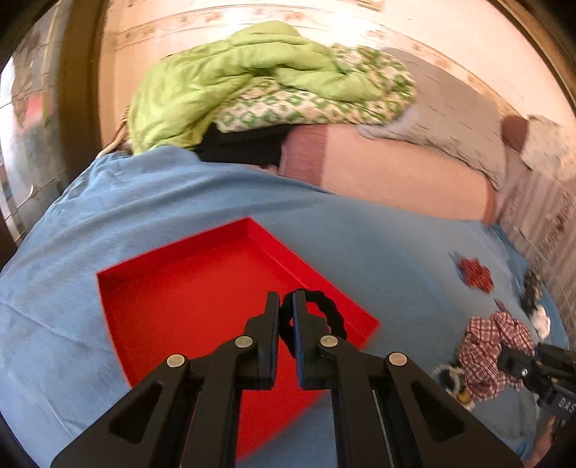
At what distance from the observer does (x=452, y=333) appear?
0.244 m

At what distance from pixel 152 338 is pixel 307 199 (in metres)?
0.402

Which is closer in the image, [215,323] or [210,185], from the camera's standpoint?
[215,323]

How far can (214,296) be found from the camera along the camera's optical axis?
245mm

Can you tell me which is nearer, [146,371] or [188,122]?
[146,371]

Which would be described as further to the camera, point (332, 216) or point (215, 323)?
point (332, 216)

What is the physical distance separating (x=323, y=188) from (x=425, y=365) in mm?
464

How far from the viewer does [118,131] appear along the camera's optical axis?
18.63 inches

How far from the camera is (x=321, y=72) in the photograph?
1.508 feet

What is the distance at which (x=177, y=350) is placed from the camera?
18.2 centimetres

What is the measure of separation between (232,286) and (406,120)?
0.591 meters

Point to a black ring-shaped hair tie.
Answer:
(325, 313)

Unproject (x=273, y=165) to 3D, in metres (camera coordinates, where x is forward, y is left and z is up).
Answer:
(0.595, 0.037, 0.212)

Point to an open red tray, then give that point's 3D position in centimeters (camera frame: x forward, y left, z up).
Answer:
(187, 288), at (24.5, 11.9, -5.7)

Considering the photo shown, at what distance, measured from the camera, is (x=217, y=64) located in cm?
41.2

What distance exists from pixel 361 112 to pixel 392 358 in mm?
592

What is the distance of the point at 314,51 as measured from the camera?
448 millimetres

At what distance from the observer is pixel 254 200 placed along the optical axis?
1.427 ft

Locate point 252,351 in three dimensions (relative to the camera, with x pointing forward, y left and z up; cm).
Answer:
(7.6, 1.3, -4.2)
